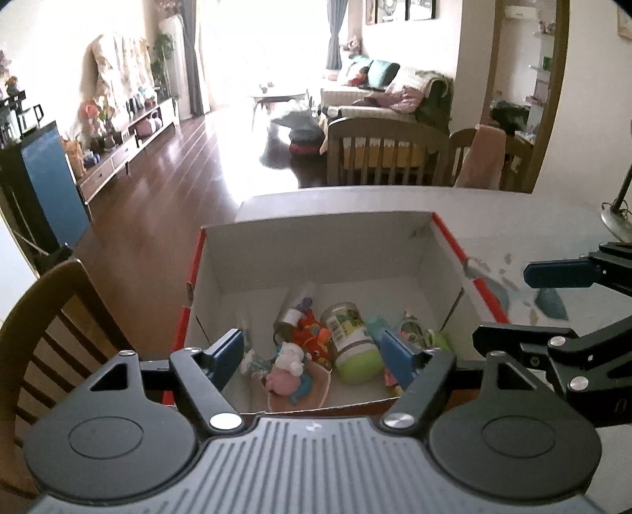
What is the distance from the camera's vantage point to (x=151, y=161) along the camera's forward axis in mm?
2714

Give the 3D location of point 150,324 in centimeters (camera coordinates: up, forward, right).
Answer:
(-28.7, 124.9, -78.3)

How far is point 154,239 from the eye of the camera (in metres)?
1.734

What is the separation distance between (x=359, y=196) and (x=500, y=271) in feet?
0.994

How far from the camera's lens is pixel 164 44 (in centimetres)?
284.5

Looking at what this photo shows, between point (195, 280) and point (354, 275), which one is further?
point (354, 275)

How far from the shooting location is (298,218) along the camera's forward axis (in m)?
0.329

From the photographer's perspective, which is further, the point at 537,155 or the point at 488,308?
the point at 537,155

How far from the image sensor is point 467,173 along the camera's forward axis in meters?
1.038

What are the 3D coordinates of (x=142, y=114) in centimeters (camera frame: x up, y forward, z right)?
(173.2, 268.2, -198.2)

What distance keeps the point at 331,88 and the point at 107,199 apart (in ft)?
7.610

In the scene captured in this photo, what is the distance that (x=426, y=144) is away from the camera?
0.945 metres

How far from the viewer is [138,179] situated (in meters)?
2.389

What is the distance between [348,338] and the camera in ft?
0.937

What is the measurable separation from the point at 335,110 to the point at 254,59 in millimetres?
2931

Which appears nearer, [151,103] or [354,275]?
[354,275]

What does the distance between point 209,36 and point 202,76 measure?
27.16 inches
